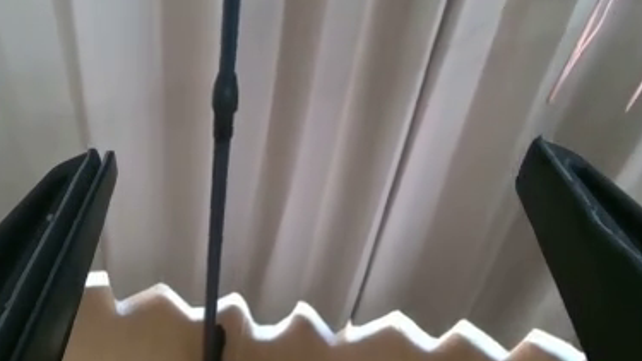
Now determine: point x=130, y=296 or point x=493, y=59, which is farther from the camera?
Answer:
point x=130, y=296
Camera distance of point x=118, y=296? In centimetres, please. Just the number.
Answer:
142.6
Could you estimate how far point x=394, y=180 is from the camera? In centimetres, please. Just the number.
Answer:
110.0
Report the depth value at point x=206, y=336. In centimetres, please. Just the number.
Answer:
105.0
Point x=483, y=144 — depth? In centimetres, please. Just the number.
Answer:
109.4
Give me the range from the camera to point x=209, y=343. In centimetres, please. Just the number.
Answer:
106.3
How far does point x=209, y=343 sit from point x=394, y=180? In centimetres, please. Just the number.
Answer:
47.1
